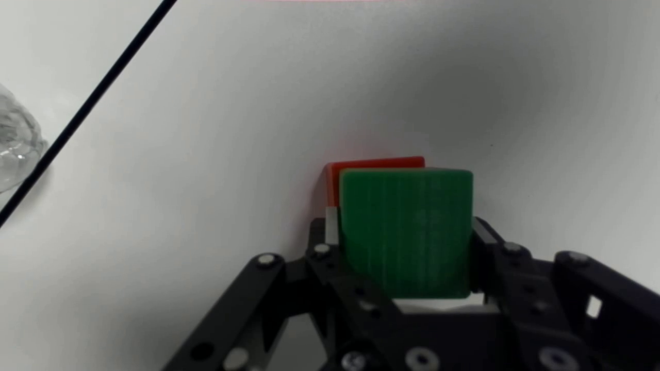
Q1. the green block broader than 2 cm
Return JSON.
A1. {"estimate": true}

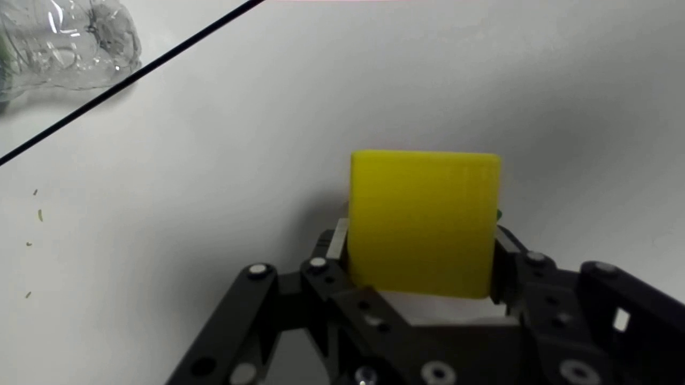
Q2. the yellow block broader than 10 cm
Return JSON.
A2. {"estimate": false}

